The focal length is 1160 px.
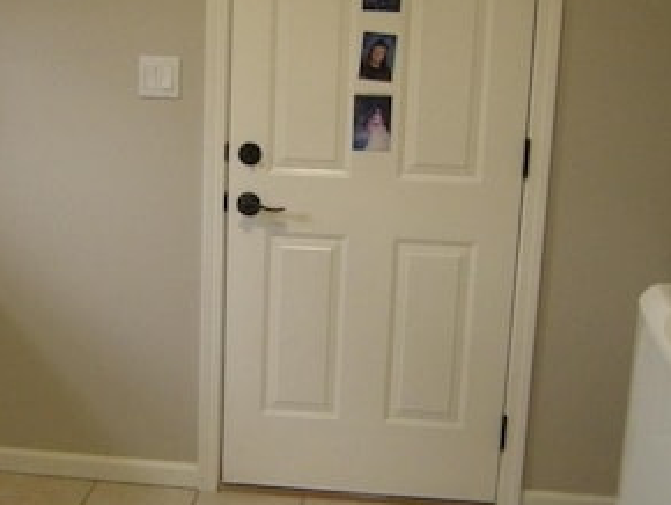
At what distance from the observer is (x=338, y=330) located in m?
3.29

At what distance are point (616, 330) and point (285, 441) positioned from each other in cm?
98

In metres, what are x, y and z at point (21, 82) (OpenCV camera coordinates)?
(-0.87, -0.47, 3.18)

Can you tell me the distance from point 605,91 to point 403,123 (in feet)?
1.71

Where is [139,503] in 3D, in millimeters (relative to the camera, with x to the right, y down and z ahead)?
(-564, 725, 3313)

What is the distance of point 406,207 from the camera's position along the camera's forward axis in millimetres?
3194

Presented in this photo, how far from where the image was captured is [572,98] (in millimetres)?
3094

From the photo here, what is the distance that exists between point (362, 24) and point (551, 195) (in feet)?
2.23

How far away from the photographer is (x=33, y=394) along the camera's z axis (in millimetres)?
3412

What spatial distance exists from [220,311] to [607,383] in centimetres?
109

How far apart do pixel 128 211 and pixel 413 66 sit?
0.89m

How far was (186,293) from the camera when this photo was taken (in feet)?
10.8

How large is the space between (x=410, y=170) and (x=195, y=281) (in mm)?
680

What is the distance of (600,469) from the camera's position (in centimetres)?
334

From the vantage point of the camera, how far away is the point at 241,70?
3125mm

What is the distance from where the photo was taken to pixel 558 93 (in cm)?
309

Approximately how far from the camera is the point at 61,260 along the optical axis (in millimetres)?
3305

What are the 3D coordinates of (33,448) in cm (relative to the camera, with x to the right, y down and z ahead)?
(-91, 59, 345)
